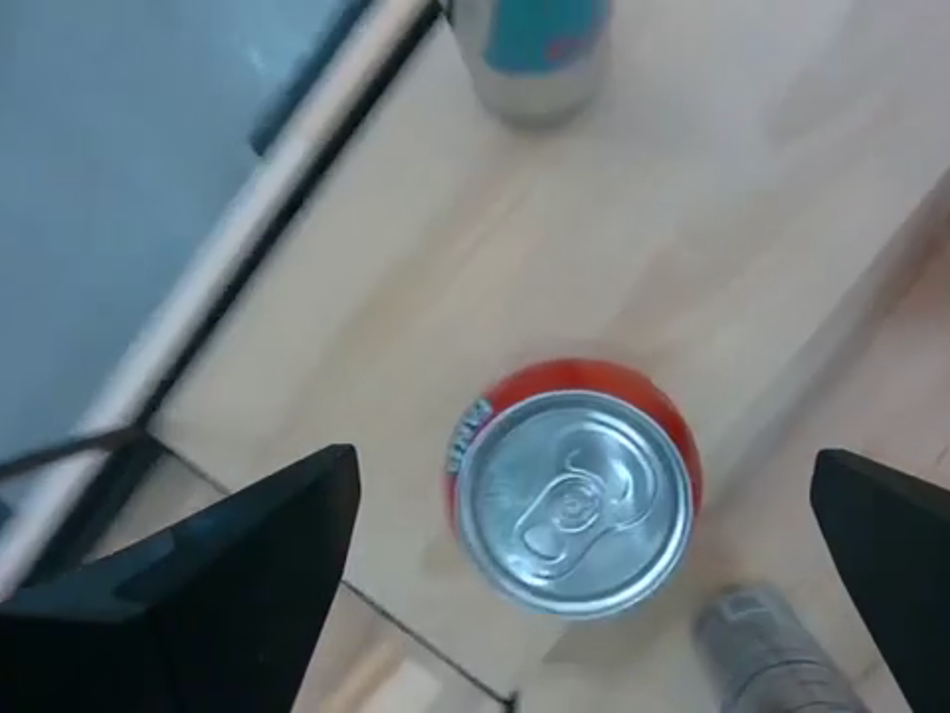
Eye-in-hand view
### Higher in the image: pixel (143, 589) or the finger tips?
the finger tips

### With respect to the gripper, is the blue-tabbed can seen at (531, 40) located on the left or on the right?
left

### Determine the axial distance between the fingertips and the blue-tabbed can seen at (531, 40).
approximately 3.6 inches

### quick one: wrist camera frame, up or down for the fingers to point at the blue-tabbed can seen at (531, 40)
up

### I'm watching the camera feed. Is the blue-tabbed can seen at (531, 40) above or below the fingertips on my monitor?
above

